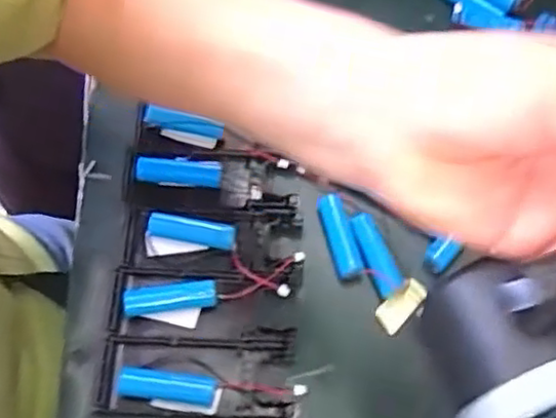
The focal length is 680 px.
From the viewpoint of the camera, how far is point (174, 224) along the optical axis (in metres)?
0.391

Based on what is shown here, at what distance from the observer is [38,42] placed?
30.8cm

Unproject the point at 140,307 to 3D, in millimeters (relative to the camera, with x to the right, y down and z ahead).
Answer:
(-75, 53, 368)

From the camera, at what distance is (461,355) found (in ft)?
0.835

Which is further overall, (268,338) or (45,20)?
(268,338)

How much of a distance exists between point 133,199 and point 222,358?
11.1cm

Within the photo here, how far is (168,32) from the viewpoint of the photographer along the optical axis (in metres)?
0.297

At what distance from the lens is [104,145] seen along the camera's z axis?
42.3cm

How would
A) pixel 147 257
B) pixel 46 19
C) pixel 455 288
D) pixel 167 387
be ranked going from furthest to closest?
pixel 147 257
pixel 167 387
pixel 46 19
pixel 455 288

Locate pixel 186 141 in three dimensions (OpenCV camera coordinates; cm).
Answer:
(-5.7, -4.2, 42.2)

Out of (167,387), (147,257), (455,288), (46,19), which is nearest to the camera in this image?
(455,288)

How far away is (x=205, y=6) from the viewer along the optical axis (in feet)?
0.933

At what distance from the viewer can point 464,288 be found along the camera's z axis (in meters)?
0.246

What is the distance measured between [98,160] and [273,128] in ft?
0.627

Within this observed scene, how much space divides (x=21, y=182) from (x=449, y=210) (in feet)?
2.324

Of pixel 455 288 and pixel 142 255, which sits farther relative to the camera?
pixel 142 255

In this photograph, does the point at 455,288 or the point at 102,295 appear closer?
the point at 455,288

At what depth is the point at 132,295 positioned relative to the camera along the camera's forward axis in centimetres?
36.9

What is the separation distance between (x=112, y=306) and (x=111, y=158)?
0.098 m

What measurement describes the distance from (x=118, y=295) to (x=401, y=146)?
0.213 meters

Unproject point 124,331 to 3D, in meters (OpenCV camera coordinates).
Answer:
(-0.083, 0.066, 0.370)

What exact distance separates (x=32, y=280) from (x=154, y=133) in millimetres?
134

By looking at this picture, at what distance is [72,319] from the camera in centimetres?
37.2
